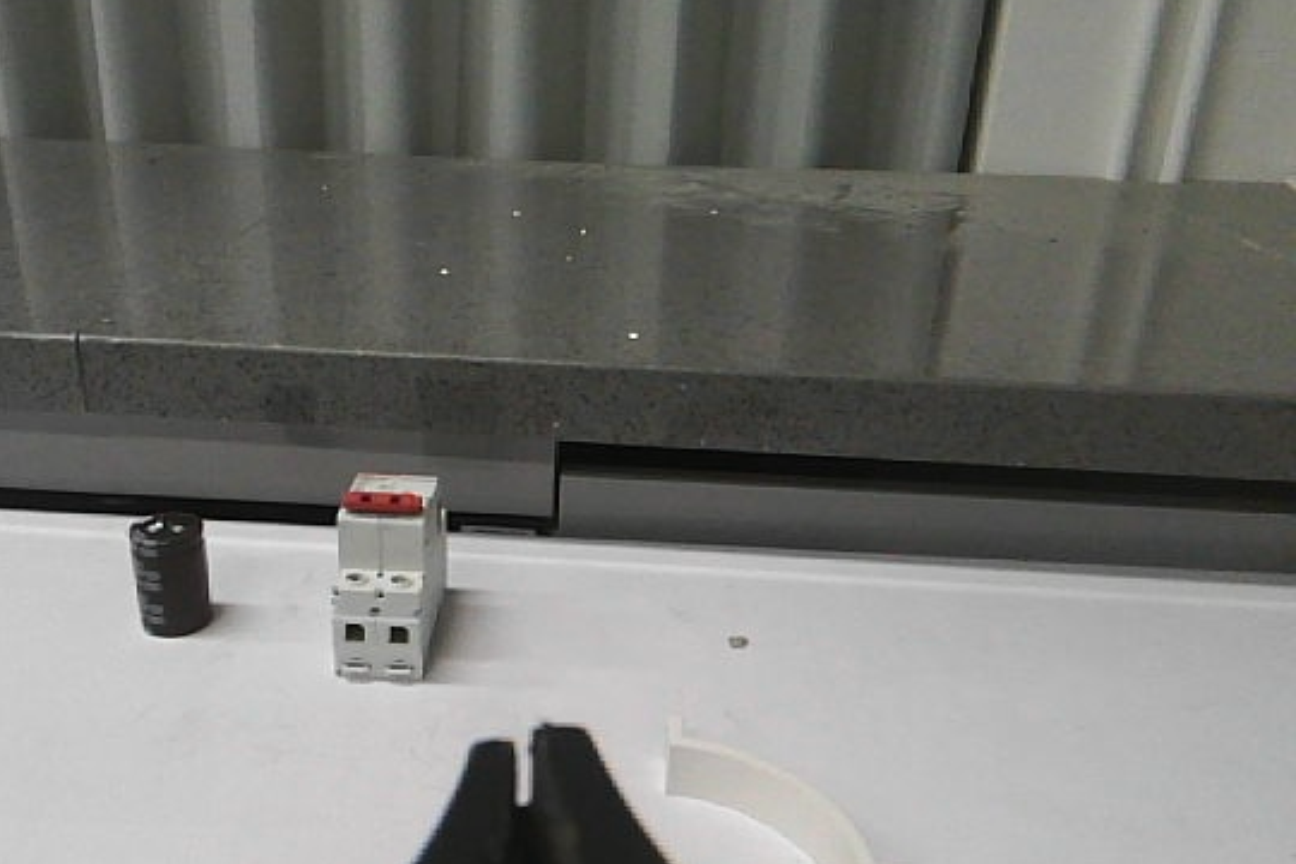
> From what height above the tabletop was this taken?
~27.0 centimetres
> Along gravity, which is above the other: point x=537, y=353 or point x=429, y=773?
Point x=537, y=353
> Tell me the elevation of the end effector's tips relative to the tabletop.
~19.2 centimetres
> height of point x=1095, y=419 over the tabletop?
~8.2 centimetres
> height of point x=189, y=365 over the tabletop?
~8.8 centimetres
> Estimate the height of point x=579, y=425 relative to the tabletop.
~6.6 centimetres
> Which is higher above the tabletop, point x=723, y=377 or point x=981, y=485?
Point x=723, y=377
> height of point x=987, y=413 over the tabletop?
~8.2 centimetres
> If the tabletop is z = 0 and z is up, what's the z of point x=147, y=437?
~4.6 centimetres
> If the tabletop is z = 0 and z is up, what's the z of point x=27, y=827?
~0.0 centimetres
